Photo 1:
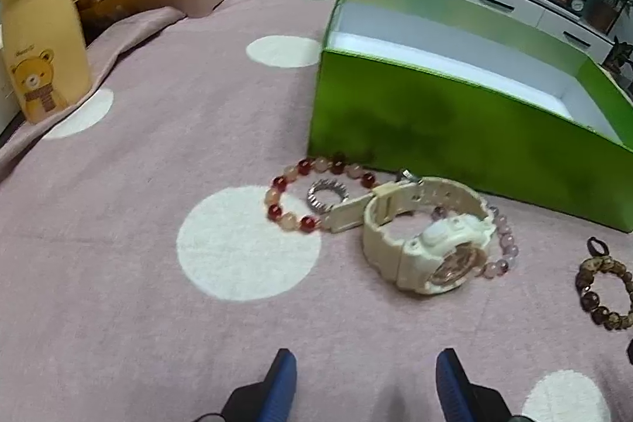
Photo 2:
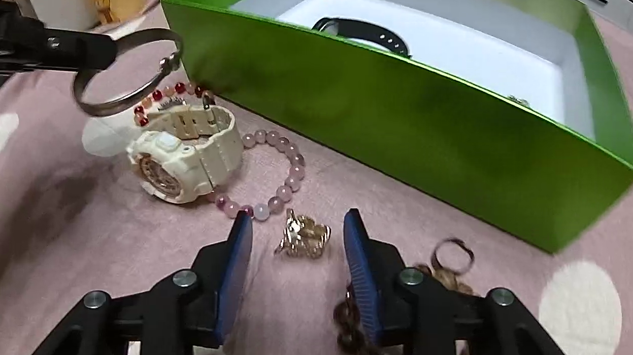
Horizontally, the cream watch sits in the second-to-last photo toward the right.
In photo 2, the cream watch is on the left.
